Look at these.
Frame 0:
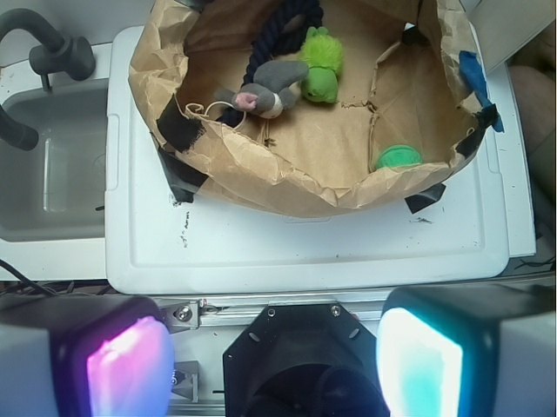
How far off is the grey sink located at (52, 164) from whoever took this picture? 37.9 cm
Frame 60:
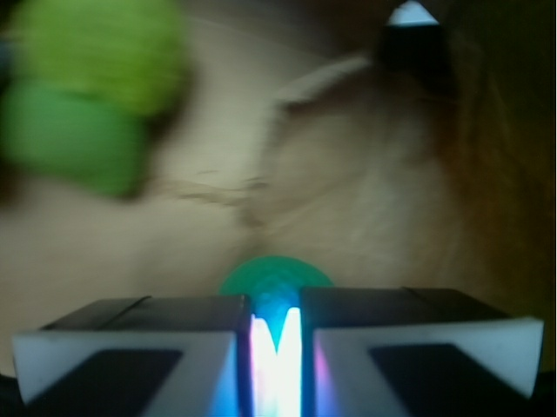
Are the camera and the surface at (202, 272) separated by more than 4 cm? yep
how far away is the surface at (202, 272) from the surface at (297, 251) 3.9 cm
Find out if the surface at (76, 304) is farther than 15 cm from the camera nope
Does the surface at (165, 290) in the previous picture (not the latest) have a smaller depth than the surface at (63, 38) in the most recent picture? nope
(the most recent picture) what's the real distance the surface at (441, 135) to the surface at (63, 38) 13.6 cm
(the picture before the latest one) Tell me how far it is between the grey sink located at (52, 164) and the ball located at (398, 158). 43.1 cm
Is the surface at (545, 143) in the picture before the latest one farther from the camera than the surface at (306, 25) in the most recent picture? yep
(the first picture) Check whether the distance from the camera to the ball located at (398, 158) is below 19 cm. nope
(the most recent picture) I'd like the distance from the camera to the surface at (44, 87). 6.8 cm
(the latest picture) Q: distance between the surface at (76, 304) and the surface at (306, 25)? 14.1 cm
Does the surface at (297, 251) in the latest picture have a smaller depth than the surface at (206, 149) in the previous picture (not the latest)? yep
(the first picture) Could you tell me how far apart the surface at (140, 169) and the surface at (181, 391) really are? 23.2 cm
